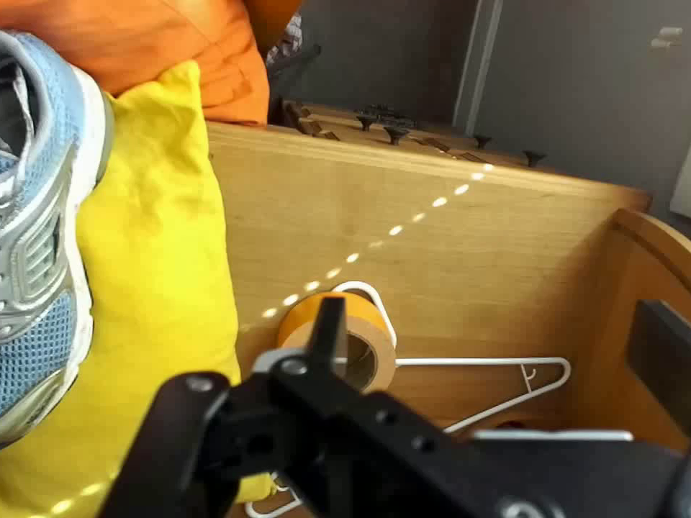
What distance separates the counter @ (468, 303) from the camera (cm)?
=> Roughly 58.7 cm.
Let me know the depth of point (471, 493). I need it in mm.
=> The depth is 70 mm.
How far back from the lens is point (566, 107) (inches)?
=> It's 33.4 in away.
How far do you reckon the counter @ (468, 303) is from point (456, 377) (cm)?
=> Roughly 9.6 cm.
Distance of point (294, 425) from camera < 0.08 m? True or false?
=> False
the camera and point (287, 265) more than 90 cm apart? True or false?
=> False
